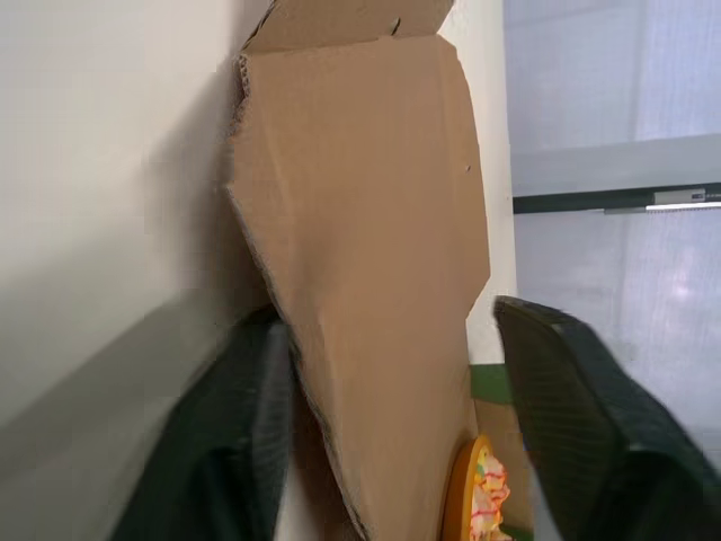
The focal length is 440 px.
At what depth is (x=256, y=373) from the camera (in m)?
0.069

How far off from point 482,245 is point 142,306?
0.335 meters

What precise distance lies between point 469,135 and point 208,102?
0.276m

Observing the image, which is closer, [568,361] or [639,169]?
[568,361]

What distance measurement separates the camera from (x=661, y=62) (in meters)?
0.765

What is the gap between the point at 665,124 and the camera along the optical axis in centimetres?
79.2

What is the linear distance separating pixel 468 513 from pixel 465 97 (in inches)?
11.03

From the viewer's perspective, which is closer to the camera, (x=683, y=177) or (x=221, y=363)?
(x=221, y=363)

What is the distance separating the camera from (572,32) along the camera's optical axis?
30.52 inches

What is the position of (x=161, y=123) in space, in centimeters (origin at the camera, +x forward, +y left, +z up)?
(8.1, 3.7, 2.7)

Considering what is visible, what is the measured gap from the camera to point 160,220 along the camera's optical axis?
3.20 inches

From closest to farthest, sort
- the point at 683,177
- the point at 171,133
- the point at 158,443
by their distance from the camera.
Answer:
the point at 158,443
the point at 171,133
the point at 683,177

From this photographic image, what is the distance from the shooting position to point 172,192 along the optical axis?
0.273ft

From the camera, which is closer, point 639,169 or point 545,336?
point 545,336

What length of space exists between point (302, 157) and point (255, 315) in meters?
0.046

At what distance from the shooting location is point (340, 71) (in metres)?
0.130

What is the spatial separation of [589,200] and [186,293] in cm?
91.2

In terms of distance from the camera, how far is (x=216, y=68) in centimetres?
9.2

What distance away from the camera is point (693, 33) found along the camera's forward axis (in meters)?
0.742

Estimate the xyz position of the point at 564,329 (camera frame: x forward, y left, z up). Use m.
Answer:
(0.076, -0.035, -0.010)

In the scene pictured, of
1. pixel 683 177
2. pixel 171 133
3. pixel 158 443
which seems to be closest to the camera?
pixel 158 443

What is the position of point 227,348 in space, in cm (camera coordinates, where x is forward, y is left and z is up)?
(7.2, 2.2, -1.3)

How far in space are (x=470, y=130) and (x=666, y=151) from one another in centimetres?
68.0
